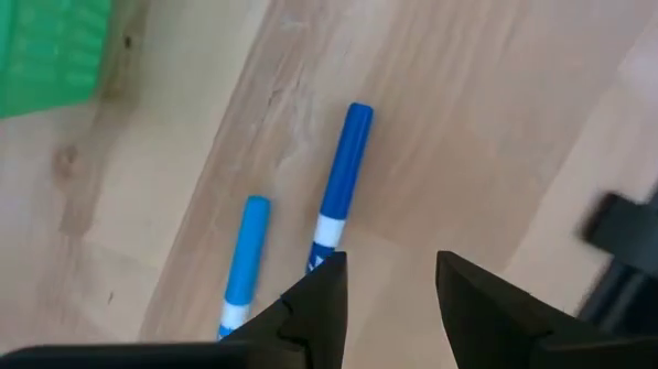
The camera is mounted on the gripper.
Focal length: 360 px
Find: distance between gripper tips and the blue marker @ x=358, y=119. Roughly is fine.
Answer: Something like 6 cm.
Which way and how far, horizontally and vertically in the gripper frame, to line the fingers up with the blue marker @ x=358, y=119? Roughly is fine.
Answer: It's 1 cm left and 4 cm up in the gripper's frame.
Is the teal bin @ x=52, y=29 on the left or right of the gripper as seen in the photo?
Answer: Confirmed: left.
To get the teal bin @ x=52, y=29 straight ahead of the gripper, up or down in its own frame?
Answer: For pointing at the teal bin @ x=52, y=29, the required vertical shift in the gripper's own frame is up.
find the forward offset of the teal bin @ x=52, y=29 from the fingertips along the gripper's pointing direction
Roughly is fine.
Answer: Looks like 2 cm.
